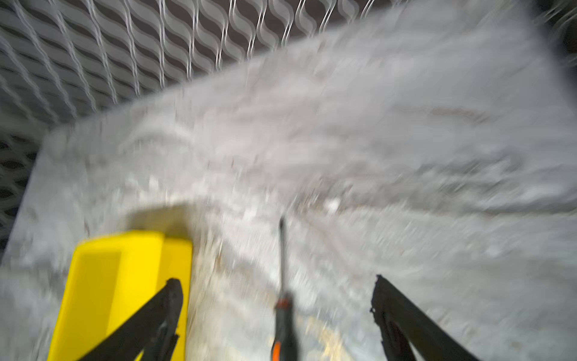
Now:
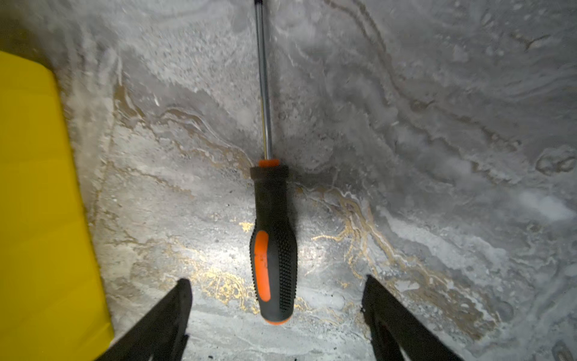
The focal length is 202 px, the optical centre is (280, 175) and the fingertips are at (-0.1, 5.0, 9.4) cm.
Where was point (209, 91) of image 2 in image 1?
[258, 260]
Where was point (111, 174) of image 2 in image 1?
[205, 299]
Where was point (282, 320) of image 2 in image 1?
out of view
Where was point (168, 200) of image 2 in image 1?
[230, 318]
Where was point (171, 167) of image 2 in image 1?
[235, 299]
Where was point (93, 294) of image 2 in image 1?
out of view
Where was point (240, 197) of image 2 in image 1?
[268, 321]
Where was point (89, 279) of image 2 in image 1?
out of view
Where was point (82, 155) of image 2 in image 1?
[194, 287]
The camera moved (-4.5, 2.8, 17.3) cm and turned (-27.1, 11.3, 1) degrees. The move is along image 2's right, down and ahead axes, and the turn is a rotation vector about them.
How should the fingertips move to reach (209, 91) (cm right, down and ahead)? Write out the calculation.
Same point in image 1: (258, 260)
Lens distortion: small, but non-square pixels can throw off triangulation
Depth ≈ 14.2 cm
Right of the camera ≈ -5.0 cm
Down from the camera ≈ -5.5 cm
From the fingertips = (right, down, depth) - fingertips = (-5.0, -5.5, 14.2) - (-0.1, 5.0, 9.4) = (-4.9, -10.5, 4.8) cm
If I closed now, would that point be between the fingertips? no
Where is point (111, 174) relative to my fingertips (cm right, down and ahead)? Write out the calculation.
Same point in image 1: (205, 299)
Lens distortion: small
With the camera's turn undone = (205, 299) rotated by (27.1, -11.3, -1) degrees = (173, 197)
Disparity in x = 173 - 111 = 62 px
Pixels from centre = 173 - 280 = -107 px
Depth = (focal length × move right - pixels from centre × move ahead) / disparity = (202 × (-4.5) - (-107) × 17.3) / 62 = (-909 - (-1851.1)) / 62 = 942.1 / 62 = 15.2 cm
Right of the camera = (x - centre x) × depth / focal length = (111 - 280) × 15.2 / 202 = -12.7 cm
Down from the camera = (y - centre y) × depth / focal length = (174 - 175) × 15.2 / 202 = -0.1 cm
From the fingertips = (right, down, depth) - fingertips = (-12.7, -0.1, 15.2) - (-0.1, 5.0, 9.4) = (-12.6, -5.1, 5.8) cm
If I closed now, would that point be between the fingertips? no
